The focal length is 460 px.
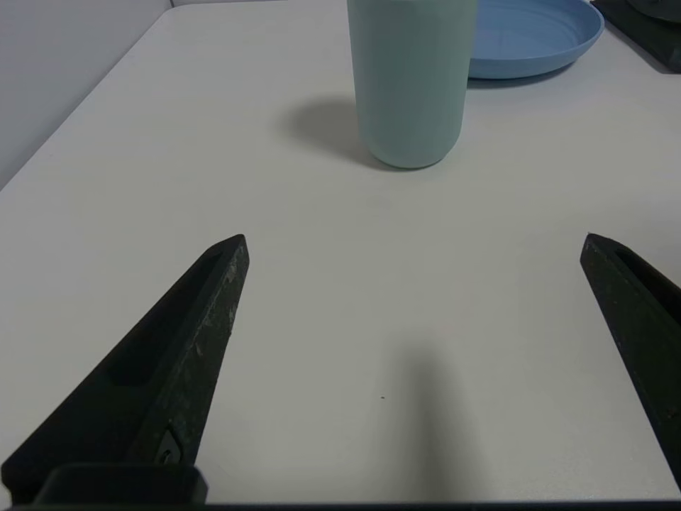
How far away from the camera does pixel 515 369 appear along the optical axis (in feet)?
0.615

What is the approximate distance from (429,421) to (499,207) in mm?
138

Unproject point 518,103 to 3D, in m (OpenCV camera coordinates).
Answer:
(0.137, -0.117, 0.342)

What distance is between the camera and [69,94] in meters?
0.402

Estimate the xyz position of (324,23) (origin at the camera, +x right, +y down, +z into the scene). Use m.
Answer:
(-0.016, -0.251, 0.496)

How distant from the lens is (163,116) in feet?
1.232

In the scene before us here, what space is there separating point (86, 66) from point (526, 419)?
453mm

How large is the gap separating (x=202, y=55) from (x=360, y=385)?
39.1cm

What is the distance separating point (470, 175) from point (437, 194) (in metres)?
0.029

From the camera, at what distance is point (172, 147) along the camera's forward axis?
34.1 cm

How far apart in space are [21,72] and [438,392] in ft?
1.220

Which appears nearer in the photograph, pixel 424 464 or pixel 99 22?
pixel 424 464

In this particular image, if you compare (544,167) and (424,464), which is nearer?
(424,464)

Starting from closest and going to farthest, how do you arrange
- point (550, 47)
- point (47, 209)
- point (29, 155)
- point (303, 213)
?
point (303, 213) < point (47, 209) < point (29, 155) < point (550, 47)

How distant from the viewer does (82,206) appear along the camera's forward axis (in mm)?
300

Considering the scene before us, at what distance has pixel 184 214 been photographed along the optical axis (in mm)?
283

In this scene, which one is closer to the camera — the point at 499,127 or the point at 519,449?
the point at 519,449

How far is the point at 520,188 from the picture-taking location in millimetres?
270

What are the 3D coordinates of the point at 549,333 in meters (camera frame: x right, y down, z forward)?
(0.094, 0.035, 0.198)

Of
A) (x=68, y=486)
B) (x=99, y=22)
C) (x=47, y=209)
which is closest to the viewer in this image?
(x=68, y=486)

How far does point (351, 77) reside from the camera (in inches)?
15.60

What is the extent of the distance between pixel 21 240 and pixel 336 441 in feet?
0.746

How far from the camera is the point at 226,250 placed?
11.6 cm
